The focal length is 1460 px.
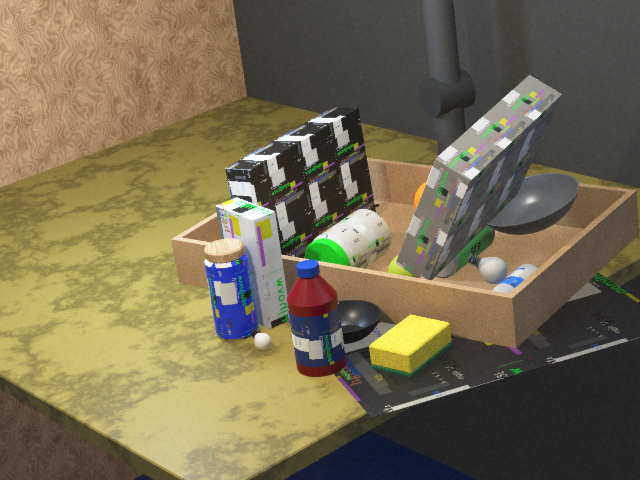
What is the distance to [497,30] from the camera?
2.55 m

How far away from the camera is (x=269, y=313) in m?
2.10

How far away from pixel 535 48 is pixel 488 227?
0.42 metres

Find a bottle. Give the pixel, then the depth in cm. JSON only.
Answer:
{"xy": [315, 323], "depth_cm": 192.3}

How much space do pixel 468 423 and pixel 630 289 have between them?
23.80 inches

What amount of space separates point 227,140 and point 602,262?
1.01 m

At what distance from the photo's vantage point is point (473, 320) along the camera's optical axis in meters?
1.98

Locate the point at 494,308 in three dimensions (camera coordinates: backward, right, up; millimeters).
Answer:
(-1954, 234, -92)

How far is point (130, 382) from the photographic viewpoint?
6.593 ft

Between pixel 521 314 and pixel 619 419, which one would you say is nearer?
pixel 521 314

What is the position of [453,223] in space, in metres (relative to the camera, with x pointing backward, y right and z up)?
(-1.983, 0.182, 0.022)

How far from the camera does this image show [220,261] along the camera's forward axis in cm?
203.6

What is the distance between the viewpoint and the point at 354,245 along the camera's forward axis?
7.161ft

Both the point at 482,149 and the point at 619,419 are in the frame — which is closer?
the point at 482,149

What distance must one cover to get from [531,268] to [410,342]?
0.25 meters

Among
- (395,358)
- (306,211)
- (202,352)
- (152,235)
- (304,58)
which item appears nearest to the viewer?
(395,358)

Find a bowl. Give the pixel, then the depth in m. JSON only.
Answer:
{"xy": [537, 204], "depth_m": 2.253}

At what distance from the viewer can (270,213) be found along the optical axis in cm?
205.6

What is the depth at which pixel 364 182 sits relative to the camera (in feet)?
7.88
